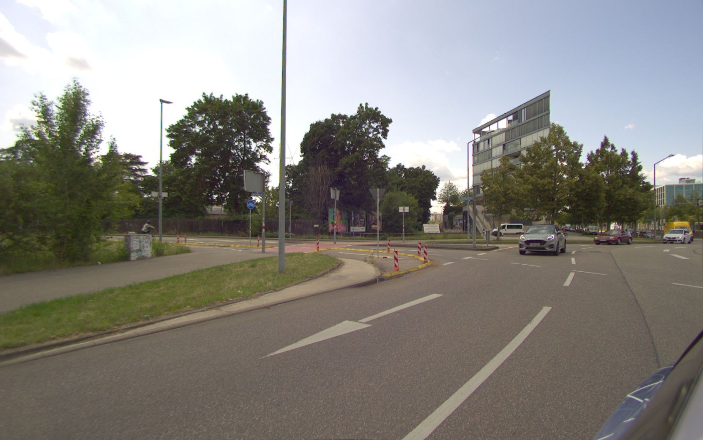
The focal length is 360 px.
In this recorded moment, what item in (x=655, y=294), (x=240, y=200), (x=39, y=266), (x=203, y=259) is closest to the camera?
(x=655, y=294)

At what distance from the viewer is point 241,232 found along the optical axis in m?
43.4

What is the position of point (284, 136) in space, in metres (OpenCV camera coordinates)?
(-1.90, -2.31, 11.01)

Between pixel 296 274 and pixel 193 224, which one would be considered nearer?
pixel 296 274

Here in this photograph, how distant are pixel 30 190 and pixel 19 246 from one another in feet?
9.16

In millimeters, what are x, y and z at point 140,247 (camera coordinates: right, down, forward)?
(-8600, 1261, 15163)

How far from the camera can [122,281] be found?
1014 centimetres

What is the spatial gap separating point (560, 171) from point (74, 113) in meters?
43.1

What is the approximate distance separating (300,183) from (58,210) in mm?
32852

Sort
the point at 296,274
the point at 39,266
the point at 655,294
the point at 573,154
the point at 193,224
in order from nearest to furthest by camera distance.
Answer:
the point at 655,294, the point at 296,274, the point at 39,266, the point at 573,154, the point at 193,224

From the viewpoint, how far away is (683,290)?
8.07 metres

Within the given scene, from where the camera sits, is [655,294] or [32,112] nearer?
[655,294]

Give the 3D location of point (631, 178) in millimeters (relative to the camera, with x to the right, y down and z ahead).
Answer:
(33702, -4253, 42970)

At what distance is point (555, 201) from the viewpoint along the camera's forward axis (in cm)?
3976

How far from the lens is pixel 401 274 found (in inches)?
454

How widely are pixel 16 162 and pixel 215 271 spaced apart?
7492mm

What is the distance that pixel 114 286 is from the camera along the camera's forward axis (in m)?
8.65

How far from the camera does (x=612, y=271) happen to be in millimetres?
11233

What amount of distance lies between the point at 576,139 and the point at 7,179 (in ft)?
159

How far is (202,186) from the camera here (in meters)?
55.3

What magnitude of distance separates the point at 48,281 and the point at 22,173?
13.7 ft

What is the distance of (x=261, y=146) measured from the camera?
5782cm

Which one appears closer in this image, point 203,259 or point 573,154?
point 203,259
